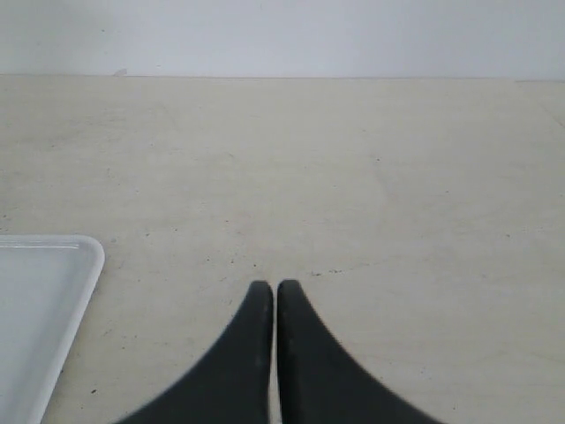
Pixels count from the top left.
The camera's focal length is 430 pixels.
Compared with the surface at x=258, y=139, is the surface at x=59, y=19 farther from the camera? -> yes
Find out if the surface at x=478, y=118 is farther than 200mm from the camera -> yes
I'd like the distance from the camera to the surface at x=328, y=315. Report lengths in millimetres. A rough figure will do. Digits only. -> 310
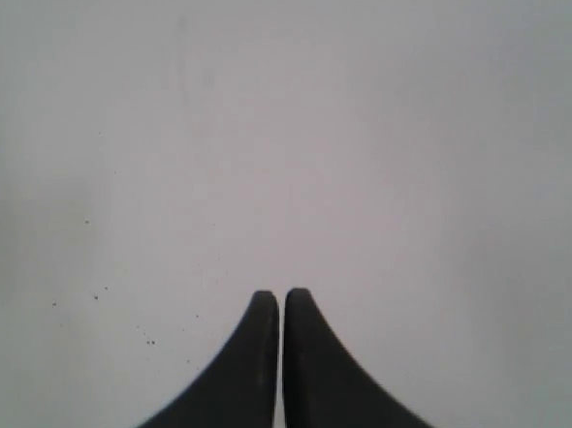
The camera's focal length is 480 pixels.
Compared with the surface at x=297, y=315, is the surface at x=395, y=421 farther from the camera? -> no
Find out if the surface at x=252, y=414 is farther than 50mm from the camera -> yes
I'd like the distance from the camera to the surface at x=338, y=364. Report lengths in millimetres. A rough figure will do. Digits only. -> 84
